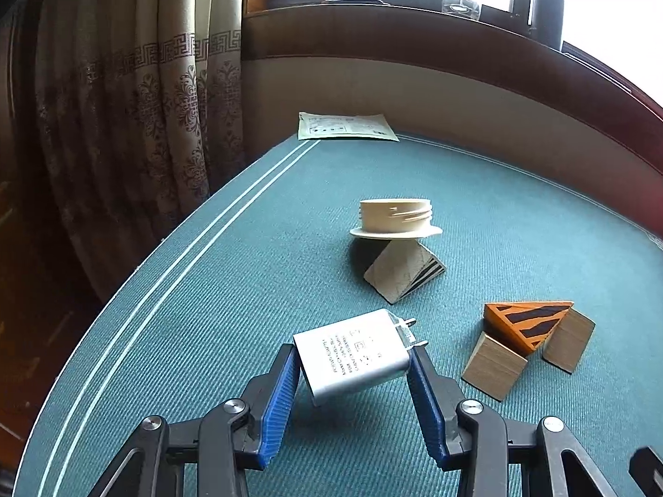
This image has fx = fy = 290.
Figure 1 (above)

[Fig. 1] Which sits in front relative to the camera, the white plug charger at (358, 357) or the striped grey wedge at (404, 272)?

The white plug charger

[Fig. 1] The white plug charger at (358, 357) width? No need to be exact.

0.03 m

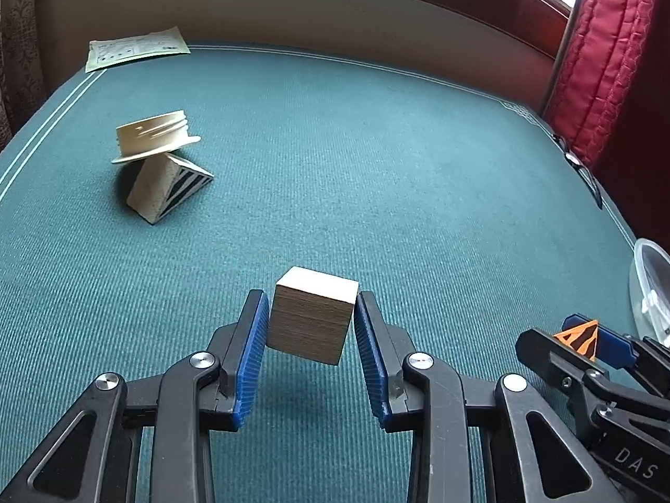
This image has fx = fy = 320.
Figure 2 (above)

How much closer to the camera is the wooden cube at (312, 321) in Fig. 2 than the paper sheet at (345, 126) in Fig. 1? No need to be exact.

0.28 m

